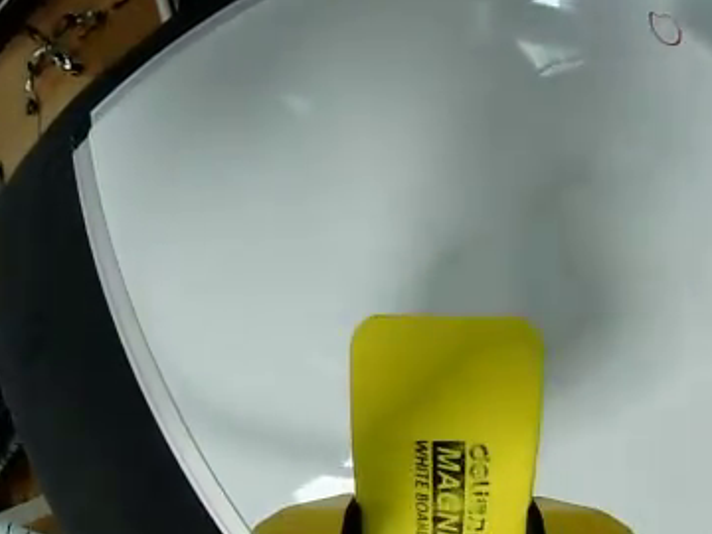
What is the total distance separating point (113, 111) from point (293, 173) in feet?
0.532

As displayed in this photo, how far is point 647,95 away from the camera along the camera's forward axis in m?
0.178

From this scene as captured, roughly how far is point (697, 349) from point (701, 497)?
8.5 centimetres

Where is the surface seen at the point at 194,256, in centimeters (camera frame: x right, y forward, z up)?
(-8.6, 21.0, 0.8)

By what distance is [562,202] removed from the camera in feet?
0.586

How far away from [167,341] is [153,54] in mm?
203

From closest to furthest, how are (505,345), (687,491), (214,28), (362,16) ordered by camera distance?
(505,345) < (687,491) < (362,16) < (214,28)

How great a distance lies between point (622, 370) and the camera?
161 mm

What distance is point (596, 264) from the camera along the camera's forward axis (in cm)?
17.1

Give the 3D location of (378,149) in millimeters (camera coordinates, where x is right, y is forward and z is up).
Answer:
(9, 199, 58)

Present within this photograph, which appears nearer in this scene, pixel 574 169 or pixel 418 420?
pixel 418 420

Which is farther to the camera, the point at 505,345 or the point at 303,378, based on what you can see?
the point at 303,378

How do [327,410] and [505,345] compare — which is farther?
[327,410]

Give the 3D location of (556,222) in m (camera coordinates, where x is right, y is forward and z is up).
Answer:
(0.092, 0.178, 0.023)

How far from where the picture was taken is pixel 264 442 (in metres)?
0.188

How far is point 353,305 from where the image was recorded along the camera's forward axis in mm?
189

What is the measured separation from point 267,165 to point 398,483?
16.7 cm

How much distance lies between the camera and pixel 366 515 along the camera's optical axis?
9.6cm

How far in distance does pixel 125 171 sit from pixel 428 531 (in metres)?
0.253

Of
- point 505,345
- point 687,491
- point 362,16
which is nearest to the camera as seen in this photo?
point 505,345

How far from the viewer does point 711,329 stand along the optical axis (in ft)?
0.502

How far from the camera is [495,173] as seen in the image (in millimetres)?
187

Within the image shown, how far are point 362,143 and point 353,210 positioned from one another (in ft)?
0.115
